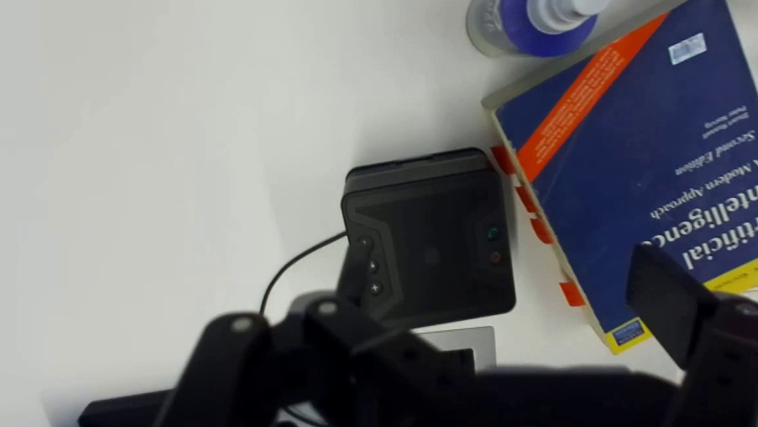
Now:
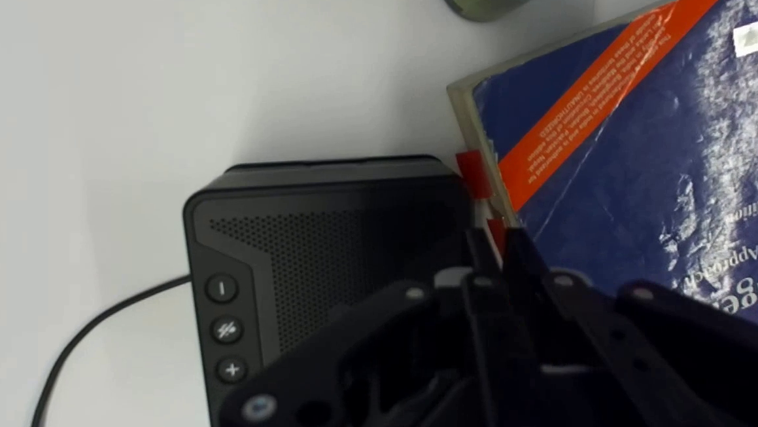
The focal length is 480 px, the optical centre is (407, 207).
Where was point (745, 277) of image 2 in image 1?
[694, 208]
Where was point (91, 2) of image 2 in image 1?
[262, 83]
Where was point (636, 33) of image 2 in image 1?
[600, 60]
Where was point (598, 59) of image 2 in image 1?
[575, 81]
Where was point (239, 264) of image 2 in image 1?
[372, 230]
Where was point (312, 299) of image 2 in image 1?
[413, 245]
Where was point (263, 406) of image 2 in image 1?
on the gripper
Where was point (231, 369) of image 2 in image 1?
[374, 287]
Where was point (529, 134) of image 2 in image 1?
[534, 134]
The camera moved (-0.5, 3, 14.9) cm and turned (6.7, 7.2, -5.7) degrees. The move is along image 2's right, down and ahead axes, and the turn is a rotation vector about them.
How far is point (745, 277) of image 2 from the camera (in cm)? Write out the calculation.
Same point in image 1: (694, 208)
Lens distortion: small
Corrected for the turn = (694, 208) rotated by (-6.7, -7.2, 5.7) degrees = (616, 287)
Disparity in x = 616 − 745 = -129 px
Pixels from centre = 616 − 407 = 209 px
Depth = (focal length × move right − pixels from centre × move ahead) / disparity = (480 × (-0.5) − 209 × 14.9) / (-129) = (-240 − 3114.1) / (-129) = -3354.1 / (-129) = 26.0 cm
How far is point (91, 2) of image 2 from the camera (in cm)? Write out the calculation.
Same point in image 1: (262, 83)
Lens distortion: small
Corrected for the turn = (262, 83) rotated by (-6.7, -7.2, 5.7) degrees = (209, 120)
Disparity in x = 209 − 91 = 118 px
Pixels from centre = 209 − 407 = -198 px
Depth = (focal length × move right − pixels from centre × move ahead) / disparity = (480 × (-0.5) − (-198) × 14.9) / 118 = (-240 − (-2950.2)) / 118 = 2710.2 / 118 = 23.0 cm
